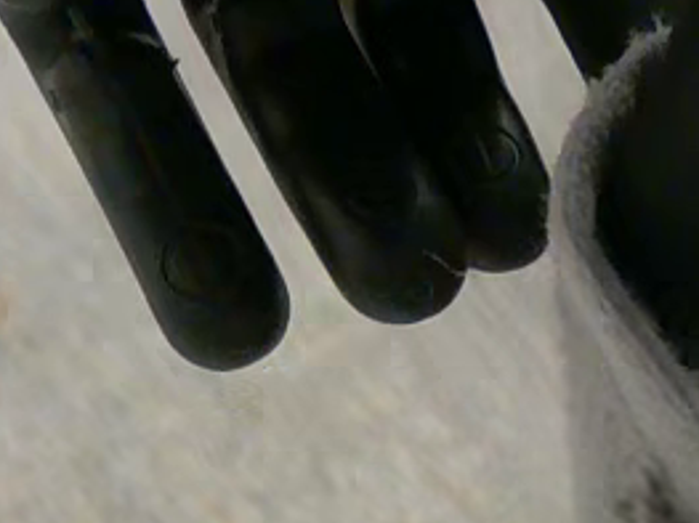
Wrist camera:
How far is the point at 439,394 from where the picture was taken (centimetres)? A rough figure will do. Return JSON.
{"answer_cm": 69}
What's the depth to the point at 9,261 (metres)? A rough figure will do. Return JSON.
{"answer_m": 0.65}
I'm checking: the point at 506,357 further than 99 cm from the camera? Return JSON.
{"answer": false}
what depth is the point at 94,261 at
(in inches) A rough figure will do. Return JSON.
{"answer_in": 26}
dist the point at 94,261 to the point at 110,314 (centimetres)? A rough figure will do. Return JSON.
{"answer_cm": 3}
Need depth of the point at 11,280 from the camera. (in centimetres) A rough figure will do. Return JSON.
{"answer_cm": 65}
